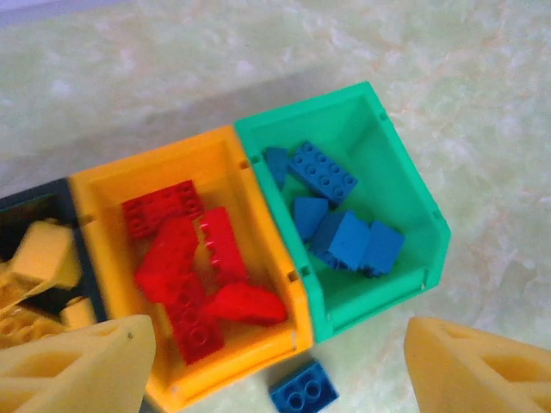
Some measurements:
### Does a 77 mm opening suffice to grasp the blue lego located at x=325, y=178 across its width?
yes

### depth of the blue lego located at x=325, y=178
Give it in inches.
Roughly 12.3 in from the viewpoint.

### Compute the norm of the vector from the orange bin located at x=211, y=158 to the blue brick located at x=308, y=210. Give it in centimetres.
My estimate is 9.8 cm.

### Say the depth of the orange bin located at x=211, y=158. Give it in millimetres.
It's 276 mm away.

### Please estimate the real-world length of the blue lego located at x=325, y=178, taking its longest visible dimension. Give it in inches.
It's 2.4 in long.

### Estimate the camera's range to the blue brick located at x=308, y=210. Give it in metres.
About 0.308 m.

